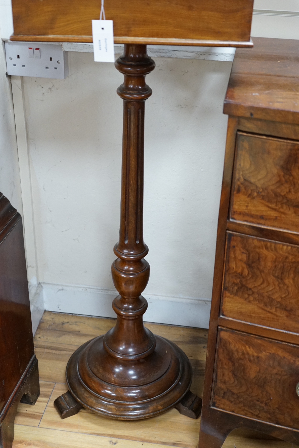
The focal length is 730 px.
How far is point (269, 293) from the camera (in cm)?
134.2
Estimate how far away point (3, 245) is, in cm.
145.1
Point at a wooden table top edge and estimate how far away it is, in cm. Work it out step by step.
Location: (133, 40)
Edge pixels: (9, 38), (251, 43)
Span in pixels = sqrt((251 - 9)^2 + (43 - 38)^2) = 242 px
Physical span: about 42.2 cm
Depth = focal length * physical span / span in pixels = 730 * 42.2 / 242 = 127.3 cm
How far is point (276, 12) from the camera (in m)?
1.589
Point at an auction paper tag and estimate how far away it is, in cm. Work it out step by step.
Location: (103, 40)
Edge pixels: (101, 20), (105, 61)
Span in pixels = sqrt((105 - 101)^2 + (61 - 20)^2) = 41 px
Physical span: about 7.3 cm
Depth = focal length * physical span / span in pixels = 730 * 7.3 / 41 = 130.0 cm
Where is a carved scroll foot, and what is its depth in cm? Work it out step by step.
Location: (67, 405)
Edge pixels: (56, 399), (78, 411)
Span in pixels = sqrt((78 - 56)^2 + (411 - 399)^2) = 25 px
Physical span: about 5.9 cm
Depth = focal length * physical span / span in pixels = 730 * 5.9 / 25 = 172.3 cm
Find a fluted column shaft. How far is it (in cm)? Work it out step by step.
Location: (131, 214)
Edge pixels: (128, 358), (135, 46)
Span in pixels = sqrt((135 - 128)^2 + (358 - 46)^2) = 312 px
Physical span: about 68.1 cm
Depth = focal length * physical span / span in pixels = 730 * 68.1 / 312 = 159.3 cm
